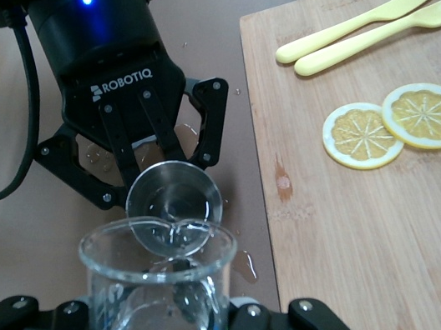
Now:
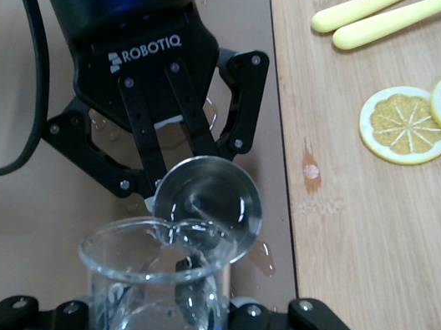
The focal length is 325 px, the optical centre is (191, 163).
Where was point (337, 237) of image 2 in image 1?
[310, 239]
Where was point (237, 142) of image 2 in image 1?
[205, 155]
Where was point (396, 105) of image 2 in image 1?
[353, 119]
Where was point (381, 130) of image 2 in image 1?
[341, 141]
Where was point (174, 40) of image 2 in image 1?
[146, 73]
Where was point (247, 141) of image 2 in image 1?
[214, 154]
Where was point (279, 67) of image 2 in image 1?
[250, 94]
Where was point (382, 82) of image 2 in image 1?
[340, 100]
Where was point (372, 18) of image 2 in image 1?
[326, 49]
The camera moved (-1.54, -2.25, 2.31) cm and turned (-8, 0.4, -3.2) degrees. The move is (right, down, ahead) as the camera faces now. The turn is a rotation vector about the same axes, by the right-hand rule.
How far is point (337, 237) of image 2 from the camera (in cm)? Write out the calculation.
Match in image 1: (310, 239)
Lens distortion: small
Without the rotation = (310, 239) rotated by (8, -0.4, 3.2) degrees = (302, 198)
Disparity in y = 198 - 237 = -39 px
Pixels from centre = 198 - 163 = 35 px
Depth = (focal length · move down - pixels from centre · move ahead) / disparity = (325 · (-2.25) - 35 · 2.31) / (-39) = (-731.25 - 80.85) / (-39) = -812.1 / (-39) = 20.8 cm
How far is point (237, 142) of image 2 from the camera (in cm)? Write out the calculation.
Match in image 1: (205, 155)
Lens distortion: small
Without the rotation = (205, 155) rotated by (8, -0.4, 3.2) degrees = (205, 110)
Disparity in x = 205 - 237 = -32 px
Pixels from centre = 205 - 191 = 14 px
Depth = (focal length · move right - pixels from centre · move ahead) / disparity = (325 · (-1.54) - 14 · 2.31) / (-32) = (-500.5 - 32.34) / (-32) = -532.84 / (-32) = 16.7 cm
